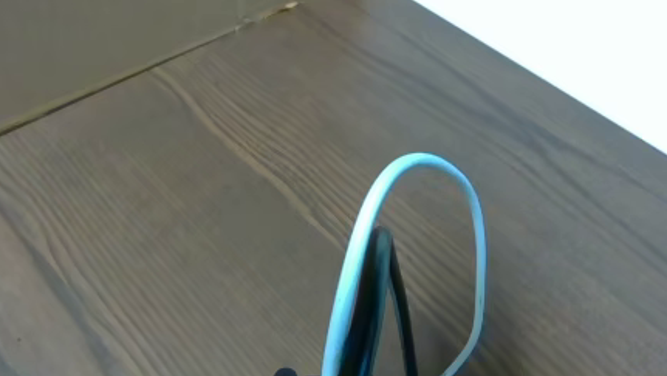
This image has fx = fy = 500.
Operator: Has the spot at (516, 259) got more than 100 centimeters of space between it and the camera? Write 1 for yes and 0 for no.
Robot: 0
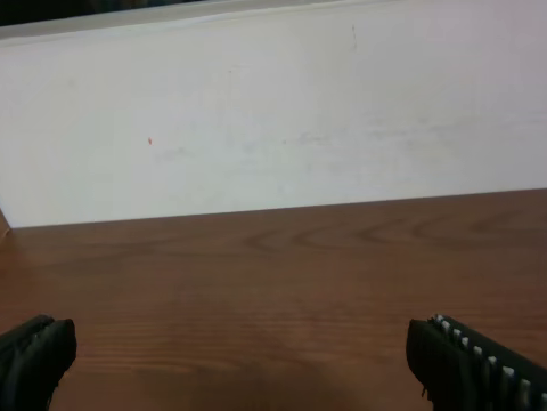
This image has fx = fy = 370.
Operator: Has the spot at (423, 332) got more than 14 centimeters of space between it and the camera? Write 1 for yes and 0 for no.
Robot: 0
